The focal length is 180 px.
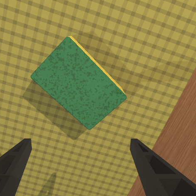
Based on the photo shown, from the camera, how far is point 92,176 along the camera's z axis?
320mm

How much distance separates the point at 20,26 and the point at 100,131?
0.617 feet

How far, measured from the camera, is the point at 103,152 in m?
0.304

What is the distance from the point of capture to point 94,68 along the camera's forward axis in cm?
21.6

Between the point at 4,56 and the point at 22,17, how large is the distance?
0.189 ft

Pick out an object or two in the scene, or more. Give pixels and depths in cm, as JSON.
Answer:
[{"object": "sponge", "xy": [78, 83], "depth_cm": 22.1}]

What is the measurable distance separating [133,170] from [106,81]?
0.179 m

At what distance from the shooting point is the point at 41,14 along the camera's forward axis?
228 millimetres

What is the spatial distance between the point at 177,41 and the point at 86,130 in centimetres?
17.8

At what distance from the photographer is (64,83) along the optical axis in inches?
8.67

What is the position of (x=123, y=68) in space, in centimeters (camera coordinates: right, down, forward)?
(3.5, -4.0, 25.8)

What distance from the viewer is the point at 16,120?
0.907 ft

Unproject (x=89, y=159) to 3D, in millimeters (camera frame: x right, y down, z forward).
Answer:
(-15, 103, 308)

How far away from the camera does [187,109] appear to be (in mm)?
1225

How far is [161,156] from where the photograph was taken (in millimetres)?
1344
